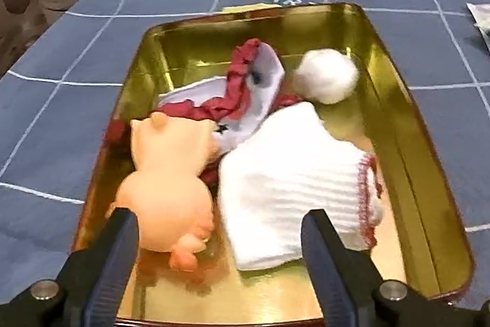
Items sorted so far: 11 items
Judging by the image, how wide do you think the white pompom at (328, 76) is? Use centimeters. Close to 4.5 cm.
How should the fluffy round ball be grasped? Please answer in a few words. Gently, with a light pinch
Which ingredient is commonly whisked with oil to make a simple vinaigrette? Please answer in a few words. Vinegar
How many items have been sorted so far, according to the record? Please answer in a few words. 11 items
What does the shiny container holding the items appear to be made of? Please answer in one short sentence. It appears to be made of metal.
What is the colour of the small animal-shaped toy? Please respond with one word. Orange
